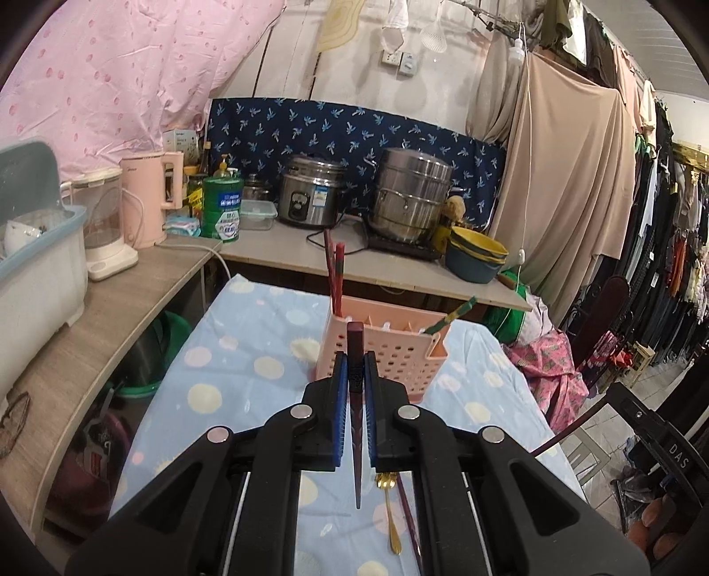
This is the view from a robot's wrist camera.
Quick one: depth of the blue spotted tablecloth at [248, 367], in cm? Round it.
~39 centimetres
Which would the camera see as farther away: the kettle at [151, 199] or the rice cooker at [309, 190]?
The rice cooker
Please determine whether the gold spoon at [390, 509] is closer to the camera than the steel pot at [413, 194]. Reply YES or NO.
YES
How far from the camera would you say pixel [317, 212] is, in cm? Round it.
~96 centimetres
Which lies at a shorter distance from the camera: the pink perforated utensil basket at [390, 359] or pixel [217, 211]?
The pink perforated utensil basket at [390, 359]
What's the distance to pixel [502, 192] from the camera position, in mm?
~1093 millimetres
